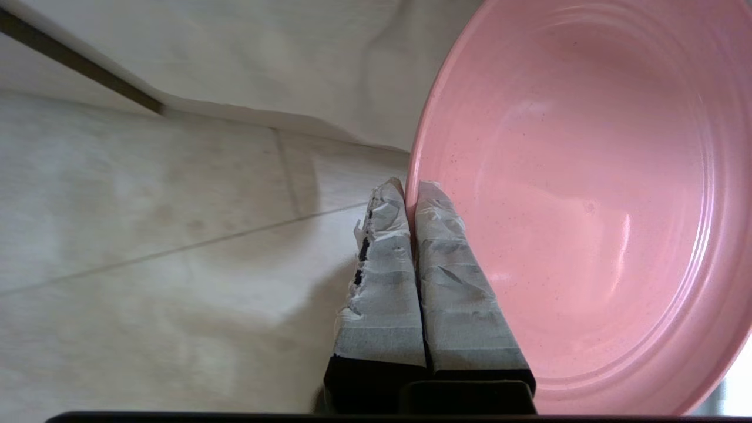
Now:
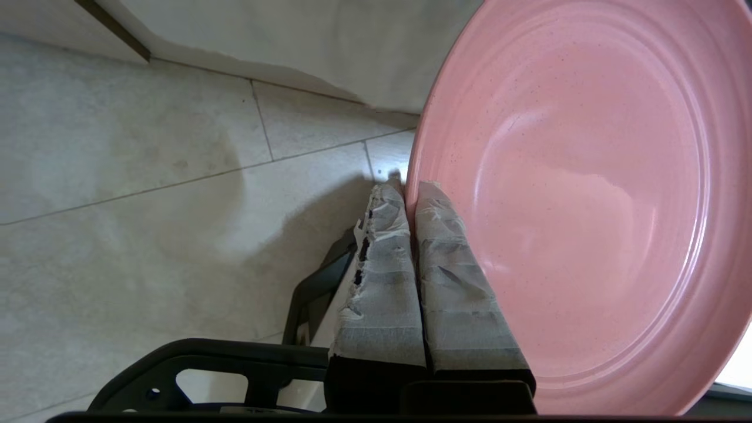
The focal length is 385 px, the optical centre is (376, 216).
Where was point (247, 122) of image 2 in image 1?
[271, 176]
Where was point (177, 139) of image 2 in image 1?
[192, 196]
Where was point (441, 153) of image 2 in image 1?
moved
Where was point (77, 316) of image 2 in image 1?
[77, 396]
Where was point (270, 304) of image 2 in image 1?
[293, 384]
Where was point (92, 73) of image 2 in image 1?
[105, 126]
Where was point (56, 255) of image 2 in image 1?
[58, 327]
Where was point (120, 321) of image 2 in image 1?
[124, 403]
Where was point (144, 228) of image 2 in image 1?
[154, 297]
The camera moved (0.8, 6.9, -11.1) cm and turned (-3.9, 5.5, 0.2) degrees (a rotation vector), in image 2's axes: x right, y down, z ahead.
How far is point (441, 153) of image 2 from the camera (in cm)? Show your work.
Same point in image 1: it moved, so can't triangulate
Depth ≈ 14.1 cm
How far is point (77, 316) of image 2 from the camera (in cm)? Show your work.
Same point in image 1: (77, 396)
Lens distortion: small
Corrected for the turn = (77, 396) rotated by (3.9, -5.5, -0.2) degrees = (24, 380)
Parallax in y = 380 − 316 = 64 px
Pixels from centre = 380 − 216 = 164 px
Depth = (focal length × move down − pixels from centre × move ahead) ÷ parallax = (385 × 6.9 − 164 × (-11.1)) ÷ 64 = (2656.5 − (-1820.4)) ÷ 64 = 4476.9 ÷ 64 = 70.0 cm
